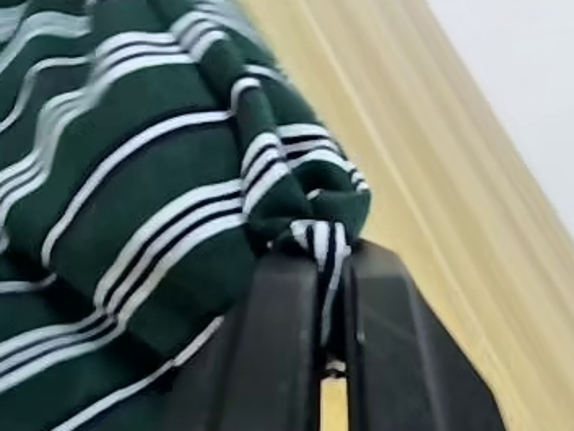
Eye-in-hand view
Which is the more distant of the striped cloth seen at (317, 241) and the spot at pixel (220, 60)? The spot at pixel (220, 60).
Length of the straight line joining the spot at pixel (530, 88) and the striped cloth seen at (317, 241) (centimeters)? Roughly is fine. Roughly 59 cm.
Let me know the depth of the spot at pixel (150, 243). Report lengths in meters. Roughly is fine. Roughly 0.10 m.
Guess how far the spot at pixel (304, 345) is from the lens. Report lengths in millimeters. Roughly 64 mm.
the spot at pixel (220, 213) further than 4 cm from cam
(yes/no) Yes.
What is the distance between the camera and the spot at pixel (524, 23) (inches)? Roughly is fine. Roughly 23 in.
